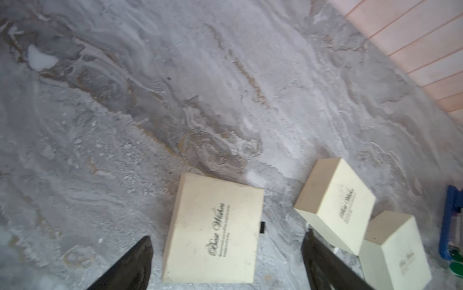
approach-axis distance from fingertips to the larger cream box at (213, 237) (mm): 27
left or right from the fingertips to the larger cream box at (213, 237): left
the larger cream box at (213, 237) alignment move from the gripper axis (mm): left by 12; down by 35
